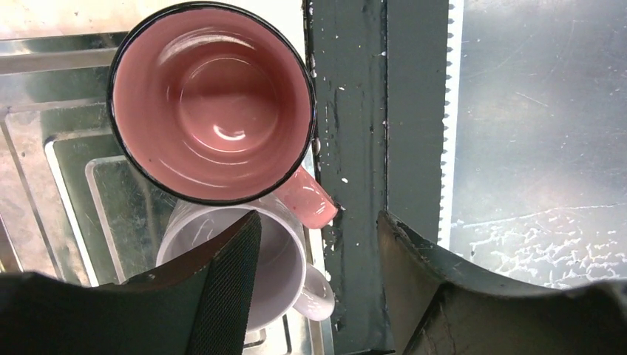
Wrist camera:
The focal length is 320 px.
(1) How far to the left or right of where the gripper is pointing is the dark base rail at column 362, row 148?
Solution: Right 3.8 cm.
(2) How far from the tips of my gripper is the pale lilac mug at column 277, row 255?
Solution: 13.2 cm.
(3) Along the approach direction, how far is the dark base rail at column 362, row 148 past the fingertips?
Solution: 11.8 cm.
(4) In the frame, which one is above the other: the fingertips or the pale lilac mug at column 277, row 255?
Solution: The fingertips.
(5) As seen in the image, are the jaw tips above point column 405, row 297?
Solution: Yes.
